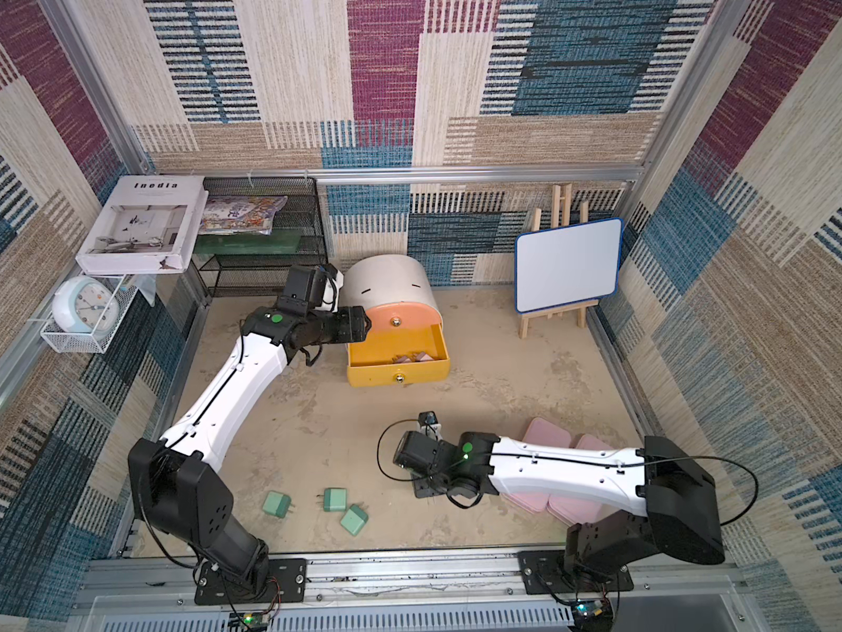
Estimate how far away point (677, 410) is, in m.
0.90
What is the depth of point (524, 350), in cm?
109.2
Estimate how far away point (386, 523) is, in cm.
81.3
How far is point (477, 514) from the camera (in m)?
0.83
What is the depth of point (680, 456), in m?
0.46
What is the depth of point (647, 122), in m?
0.89
